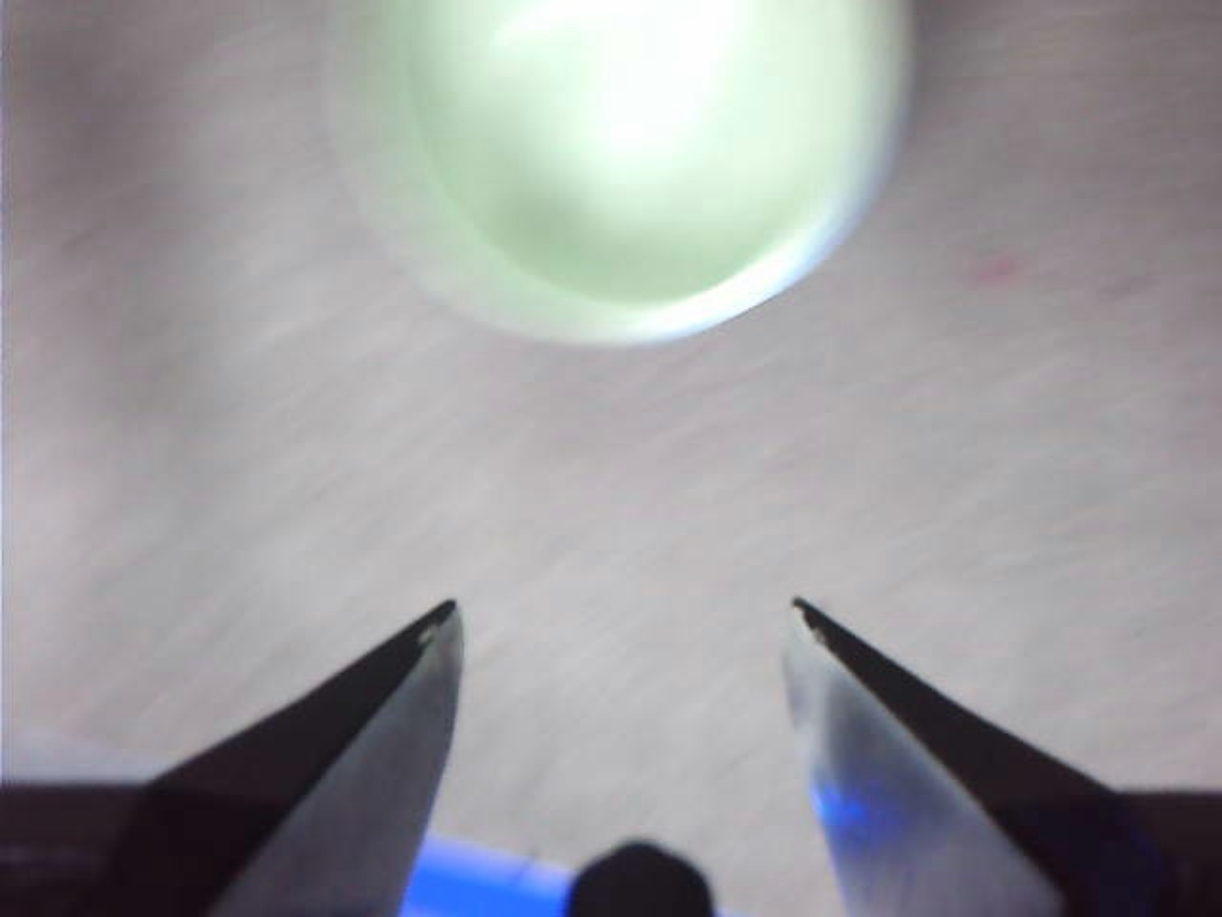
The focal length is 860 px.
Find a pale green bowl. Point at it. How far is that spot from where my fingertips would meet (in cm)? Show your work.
Where the fingertips would meet: at (625, 621), depth: about 13.4 cm
Pale green bowl: at (600, 170), depth: about 28.5 cm
Ahead = object depth - fingertip depth = 28.5 - 13.4 = 15.1 cm
Right of the fingertips: about -0.8 cm
Down from the fingertips: about -12.0 cm
Distance = sqrt(ahead^2 + right^2 + down^2) = sqrt(15.1^2 + (-0.8)^2 + (-12.0)^2) = 19.3 cm
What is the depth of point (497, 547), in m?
0.340
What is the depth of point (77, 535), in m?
0.400
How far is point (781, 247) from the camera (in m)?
0.236
